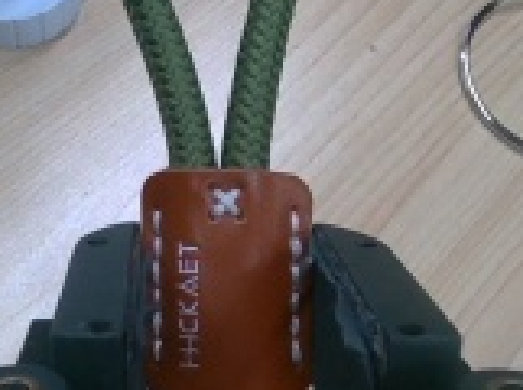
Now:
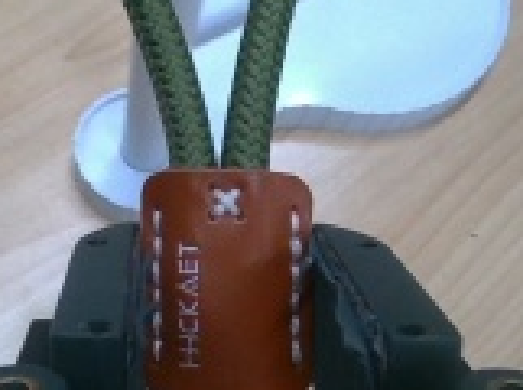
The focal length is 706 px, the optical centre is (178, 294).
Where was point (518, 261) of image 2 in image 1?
[421, 73]
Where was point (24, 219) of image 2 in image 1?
out of view
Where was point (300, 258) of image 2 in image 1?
on the gripper
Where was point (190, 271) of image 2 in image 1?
moved
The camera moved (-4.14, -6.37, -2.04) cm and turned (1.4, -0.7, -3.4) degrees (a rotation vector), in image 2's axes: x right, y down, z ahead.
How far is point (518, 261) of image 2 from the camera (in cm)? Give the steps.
Match in image 1: (421, 73)
Lens distortion: small
With the camera's turn undone = (421, 73) rotated by (-1.4, 0.7, 3.4) degrees = (441, 106)
Parallax in y = 106 - 261 = -155 px
Pixels from centre = 106 - 294 = -188 px
Depth = (focal length * move down - pixels from centre * move ahead) / parallax = (706 * (-6.37) - (-188) * (-2.04)) / (-155) = (-4497.22 - 383.52) / (-155) = -4880.74 / (-155) = 31.5 cm
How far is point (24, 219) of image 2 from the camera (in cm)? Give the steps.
Match in image 1: out of view, so can't triangulate
Depth by eye ~ 28.4 cm
